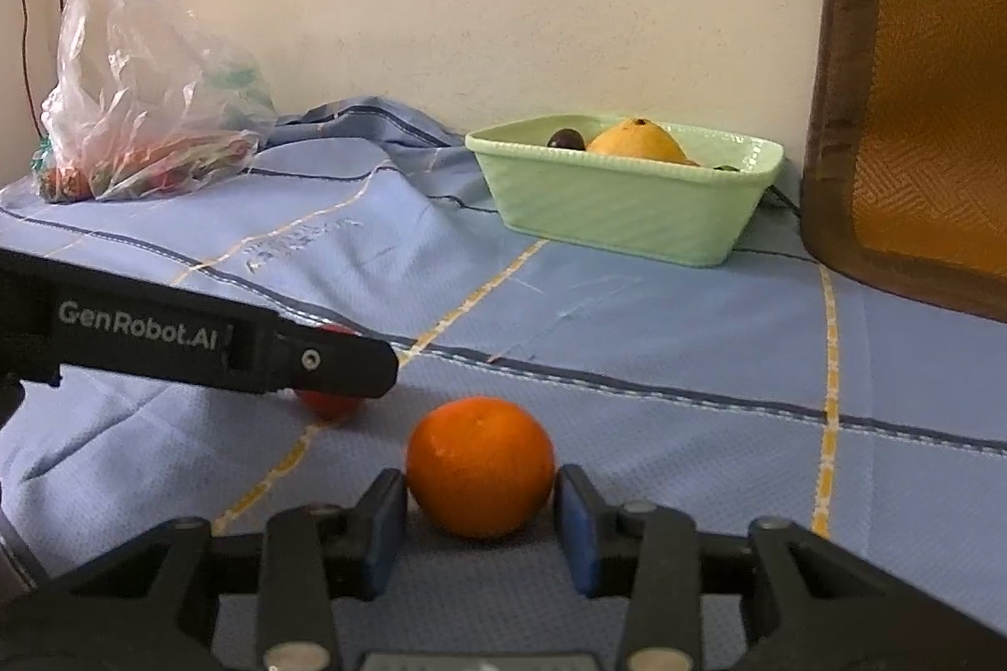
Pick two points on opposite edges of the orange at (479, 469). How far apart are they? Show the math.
Real span ≈ 3.4 cm
Edges: (472, 540), (488, 397)
Apparent span = √((488 - 472)² + (540 - 397)²) = 144 px
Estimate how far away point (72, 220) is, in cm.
42.3
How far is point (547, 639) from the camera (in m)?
0.129
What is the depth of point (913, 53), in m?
0.296
